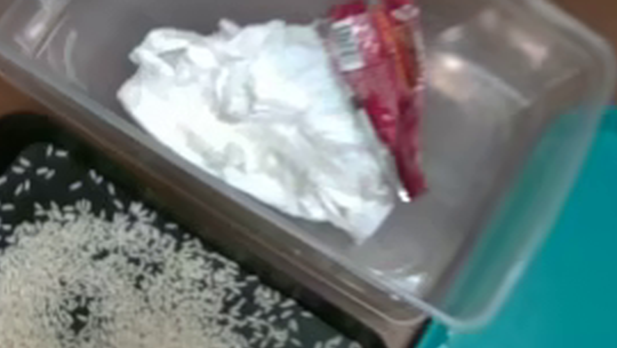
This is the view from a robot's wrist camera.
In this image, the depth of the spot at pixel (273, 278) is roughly 0.469 m.
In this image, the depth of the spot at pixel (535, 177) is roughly 0.466 m.
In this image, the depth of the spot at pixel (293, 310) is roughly 0.466 m.
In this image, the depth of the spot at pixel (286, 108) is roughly 0.459 m.
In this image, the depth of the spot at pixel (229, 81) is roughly 0.453 m.
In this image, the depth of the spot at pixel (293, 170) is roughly 0.446 m.
